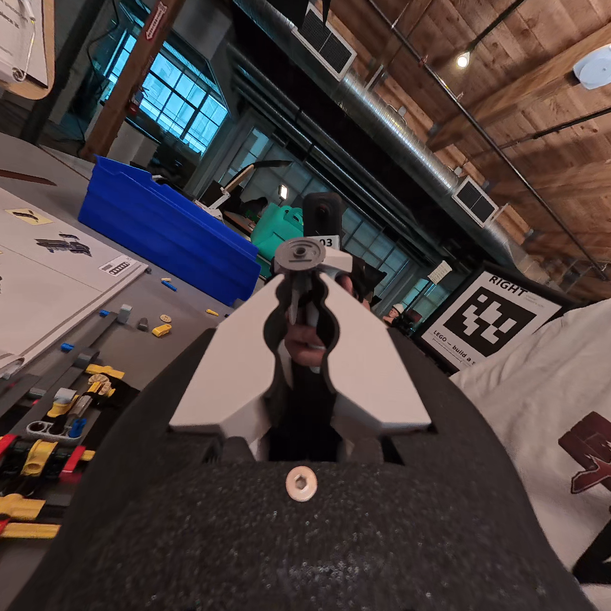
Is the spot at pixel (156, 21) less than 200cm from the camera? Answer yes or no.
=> No.
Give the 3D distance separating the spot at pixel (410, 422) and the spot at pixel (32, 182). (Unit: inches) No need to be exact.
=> 24in.
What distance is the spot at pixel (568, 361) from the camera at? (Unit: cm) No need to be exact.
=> 31cm.
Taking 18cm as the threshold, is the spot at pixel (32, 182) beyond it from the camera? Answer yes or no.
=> Yes.
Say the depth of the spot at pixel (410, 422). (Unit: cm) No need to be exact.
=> 6cm.
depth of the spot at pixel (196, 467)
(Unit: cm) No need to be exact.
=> 6cm.
